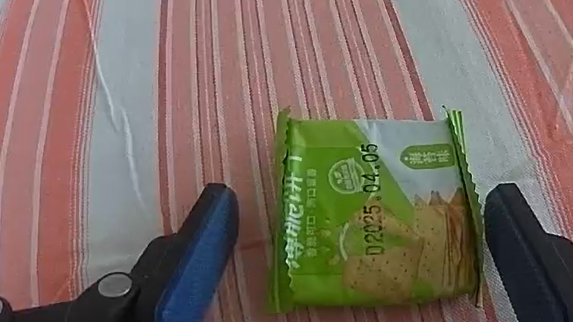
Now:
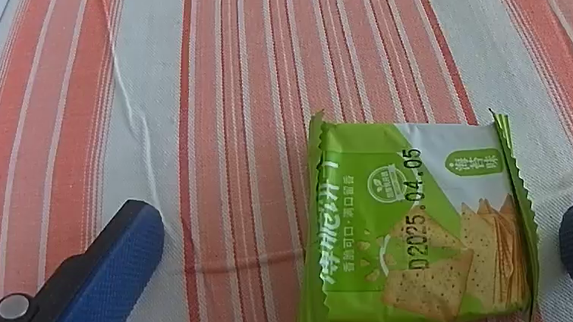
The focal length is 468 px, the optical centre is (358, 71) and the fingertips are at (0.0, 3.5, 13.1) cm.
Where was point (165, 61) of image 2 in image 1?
[144, 61]
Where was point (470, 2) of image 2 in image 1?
[429, 2]
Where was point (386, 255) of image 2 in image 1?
[345, 242]
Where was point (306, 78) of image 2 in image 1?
[275, 76]
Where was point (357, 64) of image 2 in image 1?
[321, 63]
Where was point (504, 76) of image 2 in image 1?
[459, 75]
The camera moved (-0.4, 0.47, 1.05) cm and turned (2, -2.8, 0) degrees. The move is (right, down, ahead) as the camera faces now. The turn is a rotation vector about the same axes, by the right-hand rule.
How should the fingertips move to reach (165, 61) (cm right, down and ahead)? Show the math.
Match in image 1: (144, 61)
Lens distortion: large, but it has little effect on this depth
Without the rotation = (144, 61) rotated by (-2, 2.8, 0) degrees = (171, 77)
Shift in y = 77 - 61 = 16 px
Pixels from centre = 77 - 71 = 6 px
Depth = (focal length * move down - pixels from centre * move ahead) / shift = (468 * 0.47 - 6 * 1.05) / 16 = (219.96 - 6.3) / 16 = 213.66 / 16 = 13.4 cm
Right of the camera ≈ -5.9 cm
Down from the camera ≈ -0.3 cm
Offset = (right, down, depth) - fingertips = (-5.9, -0.3, 13.4) - (0.0, 3.5, 13.1) = (-5.9, -3.8, 0.3) cm
Between the fingers? no
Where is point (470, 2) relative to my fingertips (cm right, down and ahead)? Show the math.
Match in image 1: (429, 2)
Lens distortion: too large to triangulate
Depth by eye ≈ 15.6 cm
Right of the camera = (x - centre x) * depth / focal length = (470 - 358) * 15.6 / 468 = 3.7 cm
Down from the camera = (y - centre y) * depth / focal length = (2 - 71) * 15.6 / 468 = -2.3 cm
Offset = (right, down, depth) - fingertips = (3.7, -2.3, 15.6) - (0.0, 3.5, 13.1) = (3.7, -5.8, 2.5) cm
Between the fingers? no
